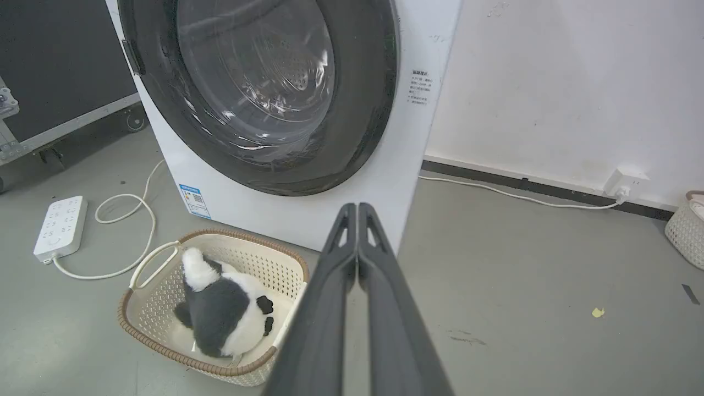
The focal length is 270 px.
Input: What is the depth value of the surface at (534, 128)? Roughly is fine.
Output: 34 inches
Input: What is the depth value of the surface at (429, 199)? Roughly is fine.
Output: 37 inches
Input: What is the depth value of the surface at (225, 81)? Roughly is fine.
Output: 21 inches
